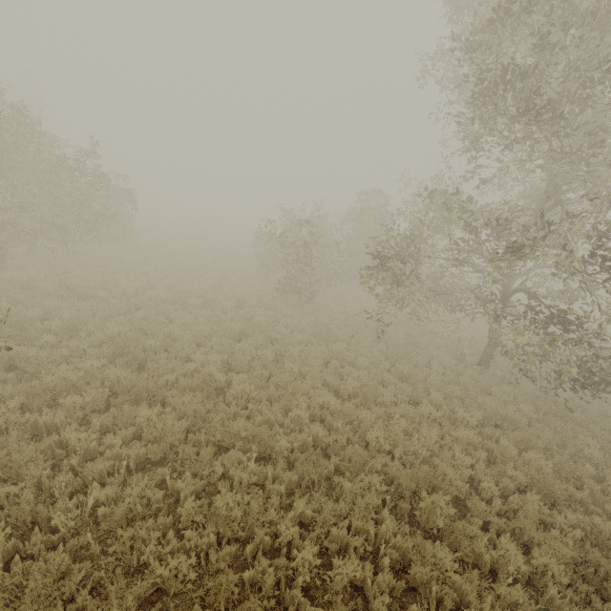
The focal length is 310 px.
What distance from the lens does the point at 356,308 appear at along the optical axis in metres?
18.5

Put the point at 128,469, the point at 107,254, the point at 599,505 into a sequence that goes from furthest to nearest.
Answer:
the point at 107,254, the point at 599,505, the point at 128,469

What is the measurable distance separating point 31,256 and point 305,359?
14.3 metres

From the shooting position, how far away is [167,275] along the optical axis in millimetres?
17203

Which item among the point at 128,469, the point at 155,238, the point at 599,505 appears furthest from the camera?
the point at 155,238

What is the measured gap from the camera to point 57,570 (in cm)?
358

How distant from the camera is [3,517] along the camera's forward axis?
397 centimetres

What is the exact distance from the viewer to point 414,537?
17.4 feet

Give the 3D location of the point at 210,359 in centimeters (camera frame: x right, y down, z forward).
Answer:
(-282, 160, 907)

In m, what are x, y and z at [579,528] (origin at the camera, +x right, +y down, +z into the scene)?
(5.52, 4.49, 6.15)

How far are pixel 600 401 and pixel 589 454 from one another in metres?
4.88

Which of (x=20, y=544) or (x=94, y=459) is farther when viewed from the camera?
(x=94, y=459)

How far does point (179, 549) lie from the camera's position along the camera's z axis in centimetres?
434

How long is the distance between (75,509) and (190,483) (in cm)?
164

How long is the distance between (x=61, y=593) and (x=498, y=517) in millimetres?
7272

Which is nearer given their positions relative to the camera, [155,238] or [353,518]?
[353,518]

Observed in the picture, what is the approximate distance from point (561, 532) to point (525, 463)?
1.54m

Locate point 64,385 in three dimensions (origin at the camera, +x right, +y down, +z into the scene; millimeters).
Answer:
(-5172, 1710, 6555)

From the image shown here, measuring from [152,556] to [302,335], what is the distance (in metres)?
8.59

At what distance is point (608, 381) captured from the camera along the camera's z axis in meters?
8.38

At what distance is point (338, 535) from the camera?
4871mm

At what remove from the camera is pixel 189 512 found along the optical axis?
4.75 m

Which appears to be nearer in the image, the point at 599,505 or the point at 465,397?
the point at 599,505
